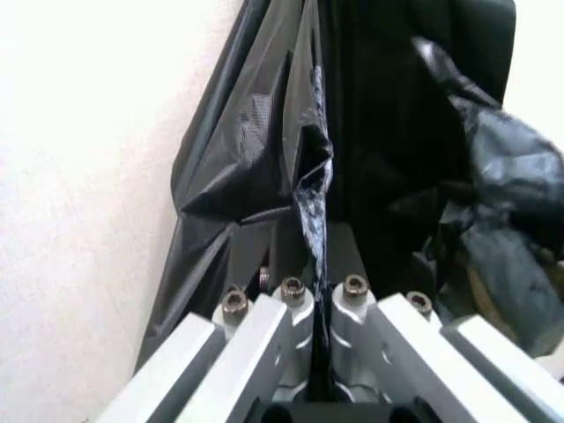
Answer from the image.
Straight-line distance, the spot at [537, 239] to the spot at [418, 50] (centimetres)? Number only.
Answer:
12.0
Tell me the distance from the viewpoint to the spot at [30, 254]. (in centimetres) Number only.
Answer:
21.8
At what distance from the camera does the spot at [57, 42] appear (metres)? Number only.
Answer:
0.189
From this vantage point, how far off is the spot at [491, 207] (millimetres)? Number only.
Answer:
192
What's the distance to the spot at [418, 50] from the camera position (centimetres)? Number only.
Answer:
19.4
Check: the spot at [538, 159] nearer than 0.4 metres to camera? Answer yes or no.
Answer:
Yes
